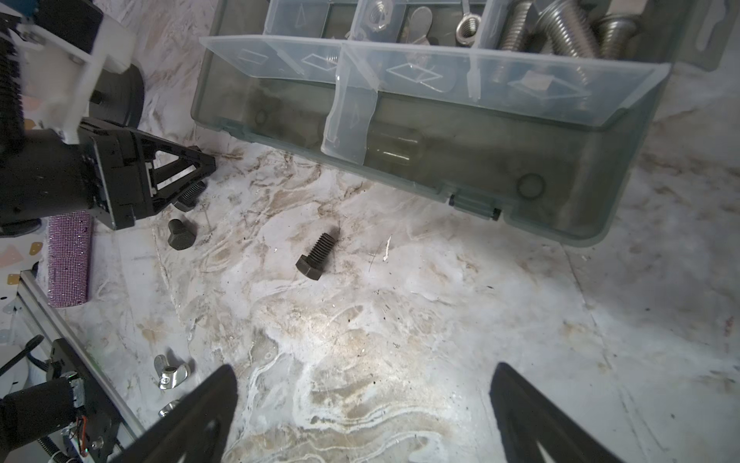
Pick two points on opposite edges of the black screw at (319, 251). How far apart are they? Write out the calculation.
Physical size ≈ 3.5 cm
Edge pixels: (304, 274), (330, 236)
Size in the image = √((330 − 304)² + (274 − 236)²) = 46 px
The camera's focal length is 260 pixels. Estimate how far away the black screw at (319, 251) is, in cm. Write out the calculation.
Distance = focal length × physical size / size in the image = 260 × 3.5 / 46 = 19.8 cm
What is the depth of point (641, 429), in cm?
13.6
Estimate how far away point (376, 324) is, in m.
0.199
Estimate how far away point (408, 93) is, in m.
0.189
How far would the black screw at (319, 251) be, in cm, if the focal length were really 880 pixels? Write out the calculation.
Distance = focal length × physical size / size in the image = 880 × 3.5 / 46 = 67.0 cm
